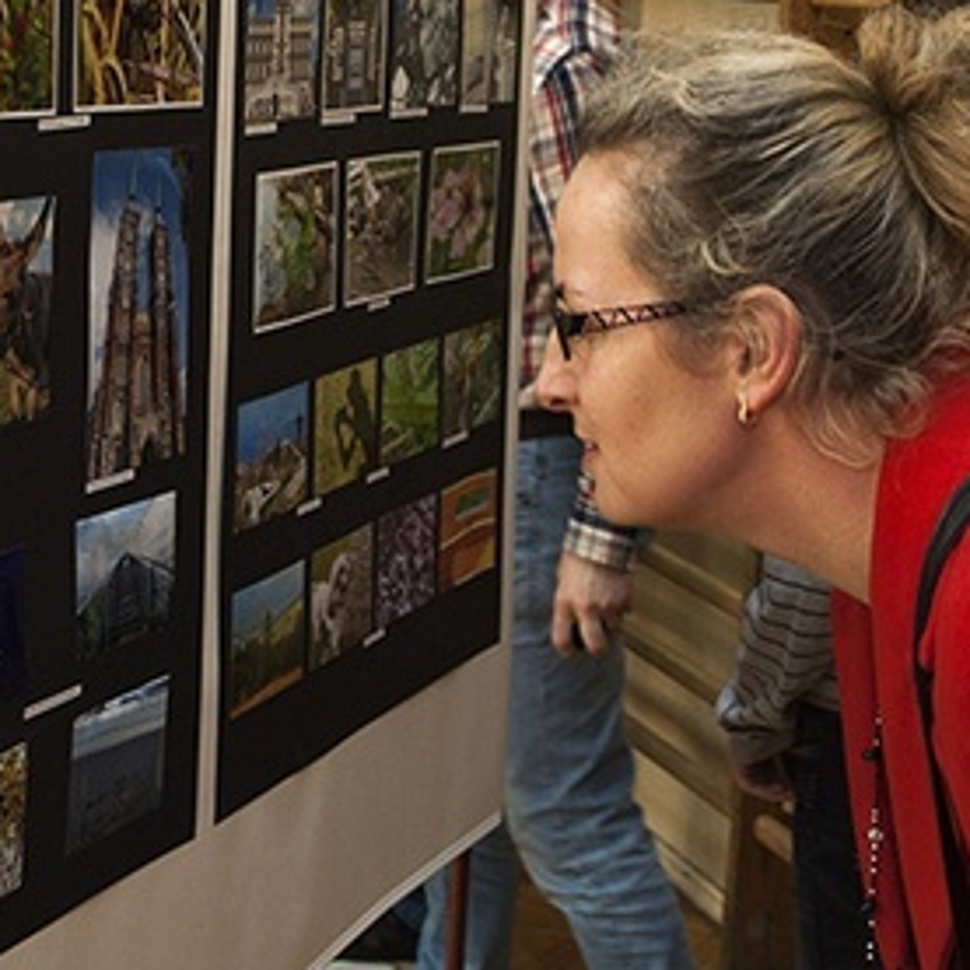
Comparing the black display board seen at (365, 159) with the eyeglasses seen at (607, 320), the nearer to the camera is the eyeglasses.
